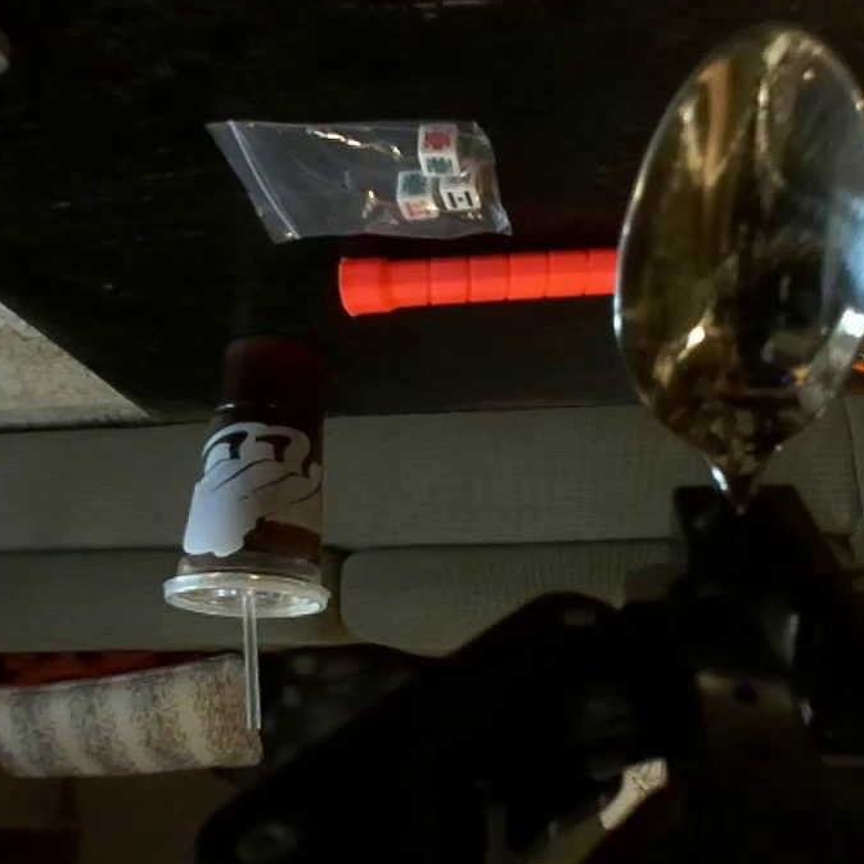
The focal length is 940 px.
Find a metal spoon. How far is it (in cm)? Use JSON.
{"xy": [751, 235], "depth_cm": 15.0}
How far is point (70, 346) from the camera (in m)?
0.56
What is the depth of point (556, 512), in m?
1.48
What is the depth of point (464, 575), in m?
1.50
